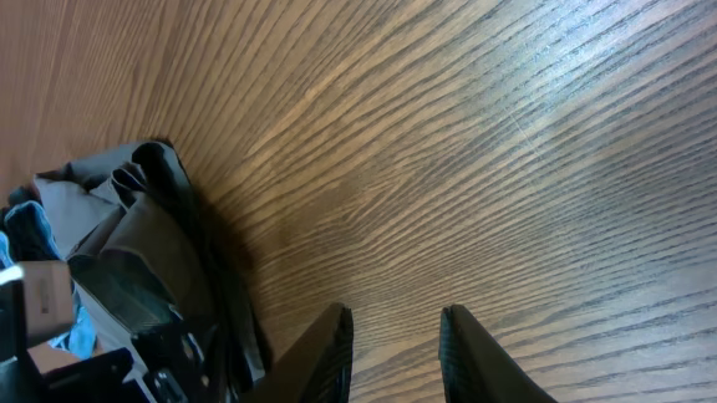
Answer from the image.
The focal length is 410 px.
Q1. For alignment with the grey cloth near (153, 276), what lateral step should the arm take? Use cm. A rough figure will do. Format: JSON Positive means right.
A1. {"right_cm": -17}

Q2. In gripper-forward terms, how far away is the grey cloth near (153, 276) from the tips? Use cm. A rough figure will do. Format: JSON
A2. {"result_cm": 16}

